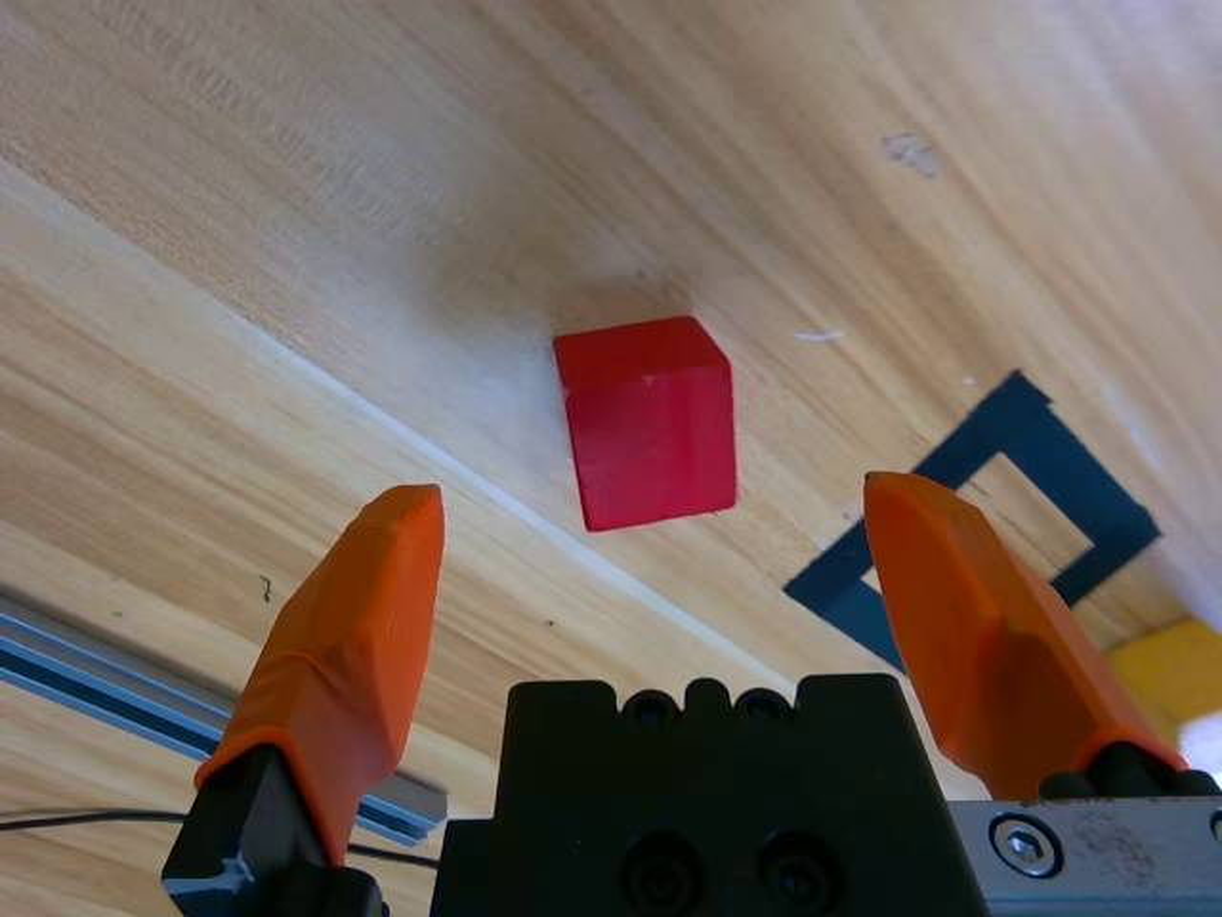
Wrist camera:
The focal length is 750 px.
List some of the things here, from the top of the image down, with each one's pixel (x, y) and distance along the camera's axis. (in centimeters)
1. red cube: [650, 409], 17.6 cm
2. blue tape square: [1016, 421], 24.1 cm
3. metal rail: [41, 654], 21.6 cm
4. yellow block: [1173, 673], 28.3 cm

